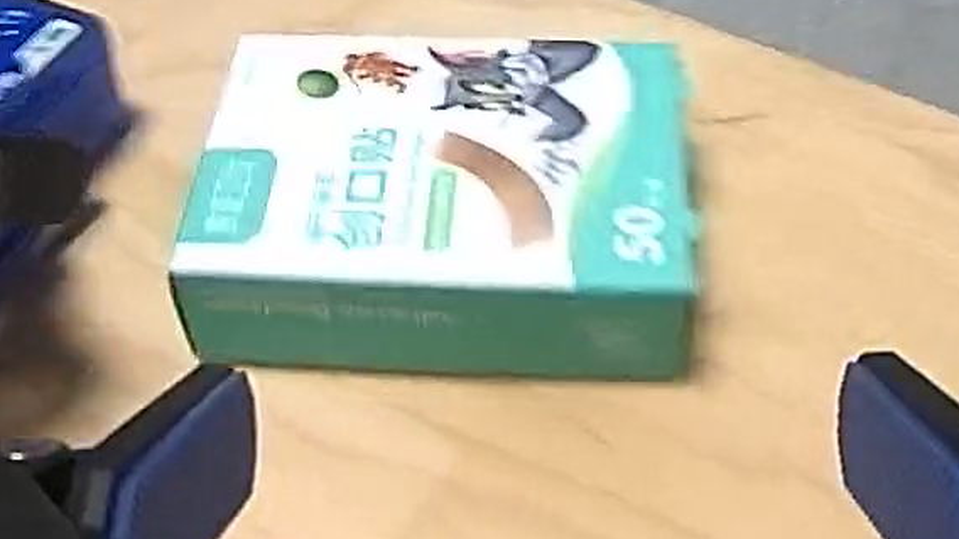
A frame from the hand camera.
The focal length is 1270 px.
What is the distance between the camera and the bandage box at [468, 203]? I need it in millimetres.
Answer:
241 mm.
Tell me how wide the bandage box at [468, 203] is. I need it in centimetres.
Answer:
9.9 cm.
